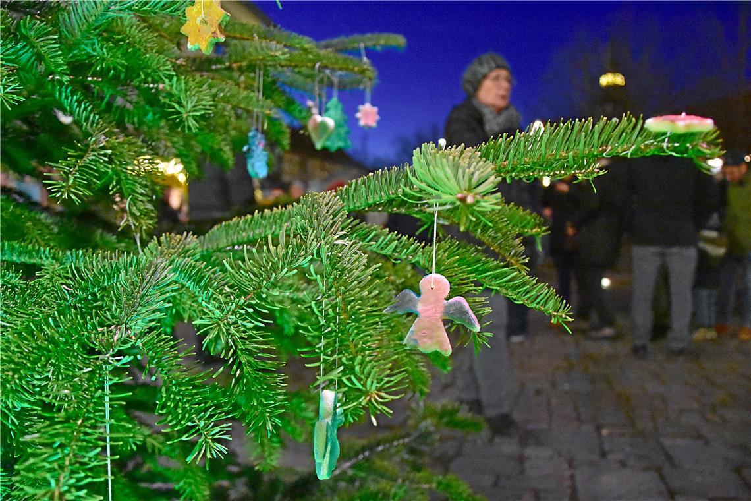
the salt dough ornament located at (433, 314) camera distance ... 0.74m
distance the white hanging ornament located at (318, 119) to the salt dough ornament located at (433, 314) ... 0.75m
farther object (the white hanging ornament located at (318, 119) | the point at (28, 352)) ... the white hanging ornament located at (318, 119)
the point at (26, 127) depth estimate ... 1.03m
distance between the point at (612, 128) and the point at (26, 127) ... 0.69m
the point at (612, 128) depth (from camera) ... 0.71m
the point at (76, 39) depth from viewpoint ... 0.86m
